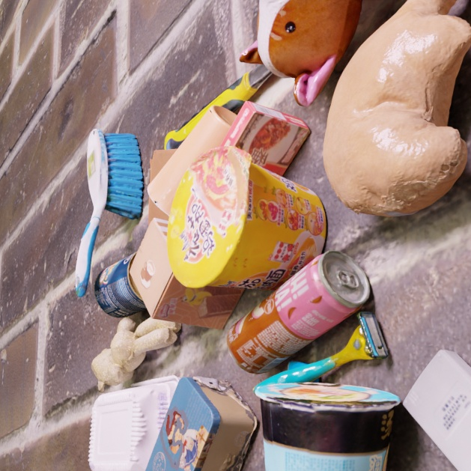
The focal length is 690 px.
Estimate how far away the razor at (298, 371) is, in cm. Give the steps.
Edges: (255, 387), (386, 344)
Actual size across the line of sight ≈ 12.0 cm
Size in pixels = √((386 − 255)² + (387 − 344)²) = 138 px
Depth = focal length × actual size / size in pixels = 690 × 12.0 / 138 = 60.0 cm
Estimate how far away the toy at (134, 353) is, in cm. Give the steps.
Edges: (99, 391), (178, 323)
Actual size across the line of sight ≈ 13.5 cm
Size in pixels = √((178 − 99)² + (391 − 323)²) = 104 px
Depth = focal length × actual size / size in pixels = 690 × 13.5 / 104 = 89.6 cm
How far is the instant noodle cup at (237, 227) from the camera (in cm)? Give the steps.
Edges: (168, 221), (327, 221)
Actual size across the line of sight ≈ 15.6 cm
Size in pixels = 327 − 168 = 159 px
Depth = focal length × actual size / size in pixels = 690 × 15.6 / 159 = 67.7 cm
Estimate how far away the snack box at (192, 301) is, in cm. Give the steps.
Edges: (138, 249), (224, 327)
Actual size across the line of sight ≈ 13.1 cm
Size in pixels = √((224 − 138)² + (327 − 249)²) = 116 px
Depth = focal length × actual size / size in pixels = 690 × 13.1 / 116 = 77.9 cm
